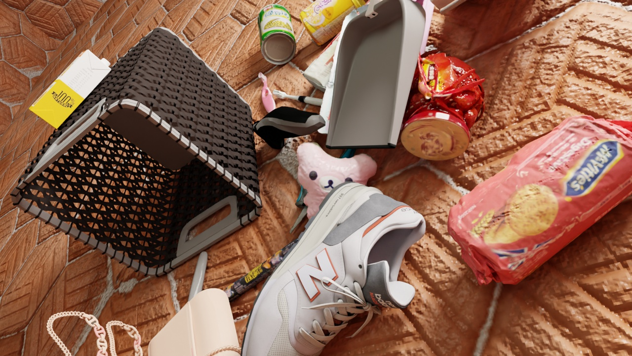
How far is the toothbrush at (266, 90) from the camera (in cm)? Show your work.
Opposite edges: (259, 72), (271, 111)
Actual size across the view ≈ 7.3 cm
Size in the image = √((271 − 259)² + (111 − 72)²) = 41 px
Focal length ≈ 450 px
Depth = focal length × actual size / size in the image = 450 × 7.3 / 41 = 80.1 cm
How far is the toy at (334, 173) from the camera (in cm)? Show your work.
Opposite edges: (297, 171), (376, 171)
Actual size across the view ≈ 9.5 cm
Size in the image = 376 − 297 = 79 px
Depth = focal length × actual size / size in the image = 450 × 9.5 / 79 = 54.1 cm
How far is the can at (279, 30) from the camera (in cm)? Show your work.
Opposite edges: (270, 4), (282, 64)
Actual size across the view ≈ 11.7 cm
Size in the image = √((282 − 270)² + (64 − 4)²) = 61 px
Depth = focal length × actual size / size in the image = 450 × 11.7 / 61 = 86.3 cm
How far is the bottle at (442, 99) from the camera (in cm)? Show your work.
Opposite edges: (456, 58), (433, 160)
Actual size across the view ≈ 11.4 cm
Size in the image = √((456 − 433)² + (160 − 58)²) = 105 px
Depth = focal length × actual size / size in the image = 450 × 11.4 / 105 = 48.9 cm
